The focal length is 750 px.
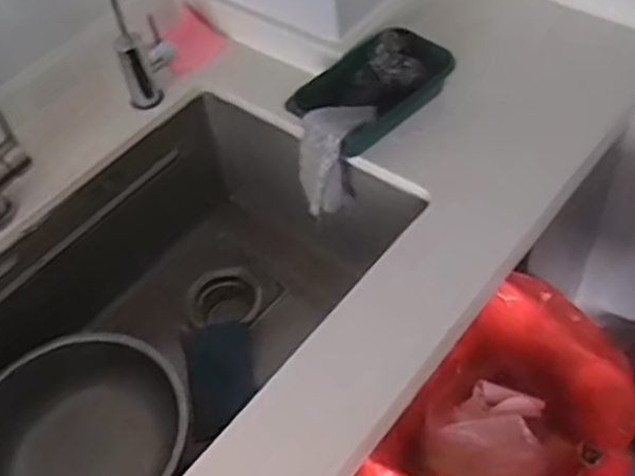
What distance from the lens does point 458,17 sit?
1.19 meters

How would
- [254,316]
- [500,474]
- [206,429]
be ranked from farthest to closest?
[254,316], [206,429], [500,474]

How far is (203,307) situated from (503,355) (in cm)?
43.1

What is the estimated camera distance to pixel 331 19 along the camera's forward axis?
88.7 centimetres

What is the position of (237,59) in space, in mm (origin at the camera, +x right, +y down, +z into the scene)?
(-106, -237, 994)

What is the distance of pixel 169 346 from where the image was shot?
964mm

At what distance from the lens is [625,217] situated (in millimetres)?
1321

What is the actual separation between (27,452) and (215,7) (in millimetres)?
609

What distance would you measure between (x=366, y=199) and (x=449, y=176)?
0.411ft

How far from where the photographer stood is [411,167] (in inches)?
32.86

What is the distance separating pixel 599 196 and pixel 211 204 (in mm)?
674

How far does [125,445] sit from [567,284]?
2.958ft

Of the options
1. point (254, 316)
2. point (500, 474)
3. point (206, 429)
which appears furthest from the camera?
point (254, 316)

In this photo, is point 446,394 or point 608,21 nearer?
point 446,394

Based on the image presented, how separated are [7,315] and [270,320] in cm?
34.0

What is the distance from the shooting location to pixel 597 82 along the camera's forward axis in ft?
3.64

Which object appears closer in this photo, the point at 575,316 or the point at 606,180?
the point at 575,316

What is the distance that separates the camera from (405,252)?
2.660 ft

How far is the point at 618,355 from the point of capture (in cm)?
76.5

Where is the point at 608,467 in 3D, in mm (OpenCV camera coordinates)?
(266, 209, 690)

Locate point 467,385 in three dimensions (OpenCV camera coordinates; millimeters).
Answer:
(164, 161, 827)

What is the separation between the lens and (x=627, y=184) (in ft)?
4.13

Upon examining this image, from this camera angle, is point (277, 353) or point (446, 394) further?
point (277, 353)
